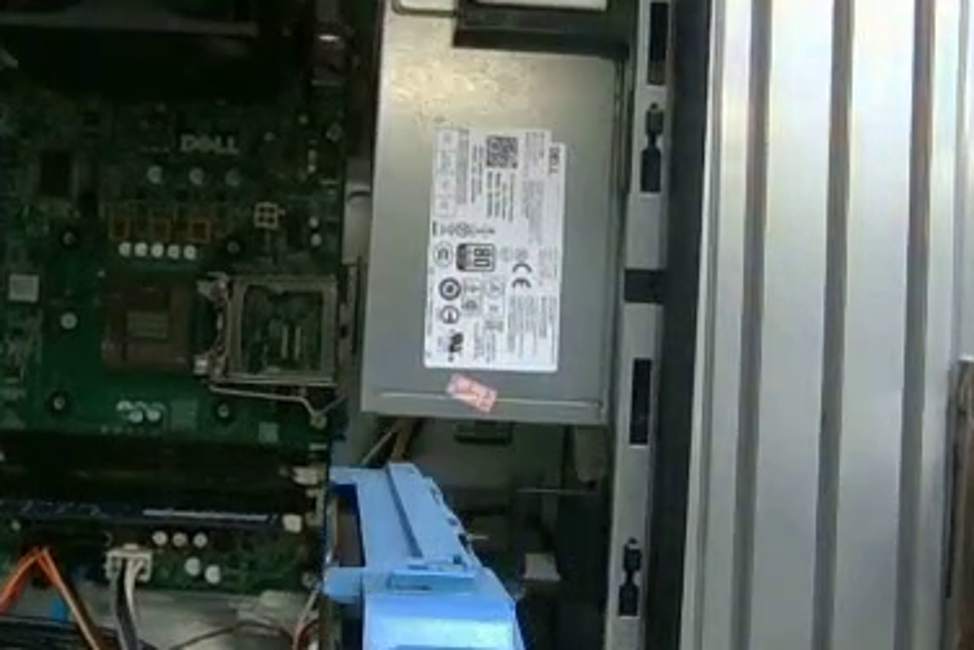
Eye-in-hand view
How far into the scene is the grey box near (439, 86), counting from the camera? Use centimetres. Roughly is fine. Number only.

33

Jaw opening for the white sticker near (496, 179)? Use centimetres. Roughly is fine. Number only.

4

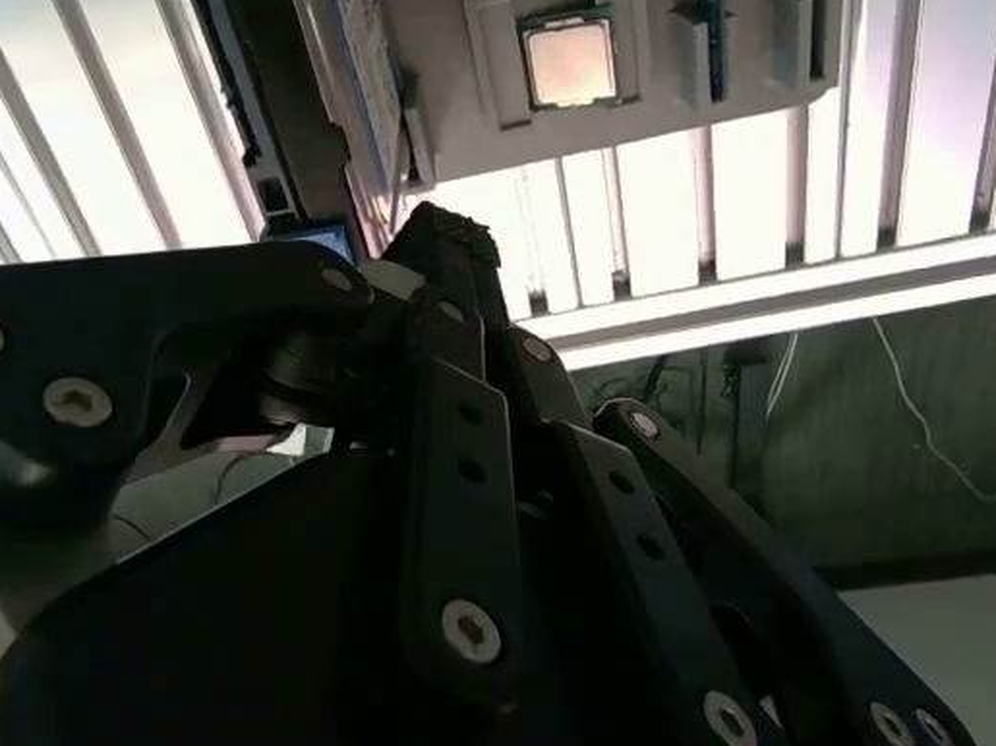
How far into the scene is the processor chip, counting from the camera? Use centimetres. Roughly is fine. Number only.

29

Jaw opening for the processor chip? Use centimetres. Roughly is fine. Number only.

3

